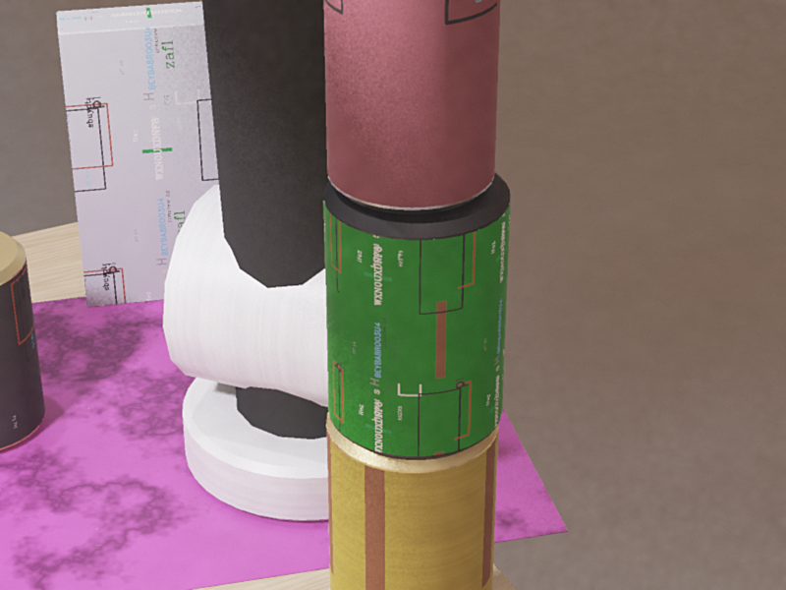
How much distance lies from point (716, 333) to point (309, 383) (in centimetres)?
157.3

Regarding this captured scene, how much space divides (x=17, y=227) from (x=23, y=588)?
183.9 centimetres

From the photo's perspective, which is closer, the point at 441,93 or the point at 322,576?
the point at 441,93

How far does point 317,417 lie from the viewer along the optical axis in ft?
2.928

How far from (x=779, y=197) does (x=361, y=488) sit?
2117 mm

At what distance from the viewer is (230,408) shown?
924 millimetres

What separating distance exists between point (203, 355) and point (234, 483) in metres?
0.070

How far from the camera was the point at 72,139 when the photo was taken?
1.024 metres

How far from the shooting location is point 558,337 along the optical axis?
2.349 m

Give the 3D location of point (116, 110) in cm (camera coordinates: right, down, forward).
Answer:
(-16.6, -11.1, 102.1)

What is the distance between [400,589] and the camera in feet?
2.394

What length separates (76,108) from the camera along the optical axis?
101.5 centimetres

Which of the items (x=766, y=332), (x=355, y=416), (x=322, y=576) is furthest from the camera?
(x=766, y=332)

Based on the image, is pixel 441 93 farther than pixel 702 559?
No

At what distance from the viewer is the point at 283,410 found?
0.892 metres

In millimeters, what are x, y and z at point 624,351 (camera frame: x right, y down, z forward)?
(316, 77, 2318)

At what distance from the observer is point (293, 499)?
88.3cm

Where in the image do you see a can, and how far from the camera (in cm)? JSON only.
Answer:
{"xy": [417, 324], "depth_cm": 65.9}
